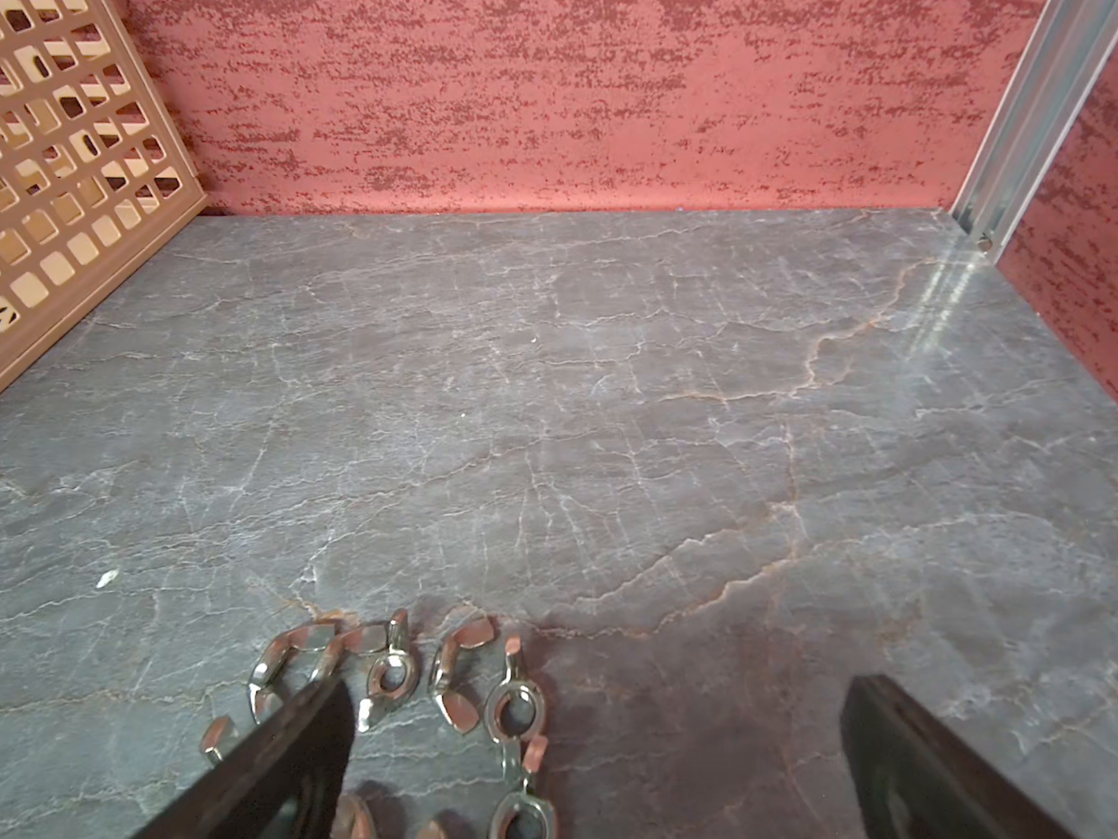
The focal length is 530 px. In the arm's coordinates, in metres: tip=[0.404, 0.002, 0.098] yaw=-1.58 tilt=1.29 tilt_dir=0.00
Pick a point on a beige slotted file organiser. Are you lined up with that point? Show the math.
Beige slotted file organiser: at (19, 176)
Where the gripper would land if lowered straight down: (602, 827)
Error right in the image ≈ -0.314 m
Error up in the image ≈ 0.256 m
Image right, in the arm's axes = (cos(yaw), sin(yaw)) = (cos(-1.58), sin(-1.58)) = (-0.009, -1.000)
Image up, in the arm's axes = (-sin(yaw), cos(yaw)) = (1.000, -0.009)
Move = error right × image right + error up × image up = -0.314 × (-0.009, -1.000) + 0.256 × (1.000, -0.009) = (0.259, 0.312) m
New position = tip + move = (0.404, 0.002) + (0.259, 0.312) = (0.663, 0.314) m
Length of the move = √(0.259² + 0.312²) = 0.405 m
Lined up (within 0.02 m)? 0.405 ≥ 0.02, so no
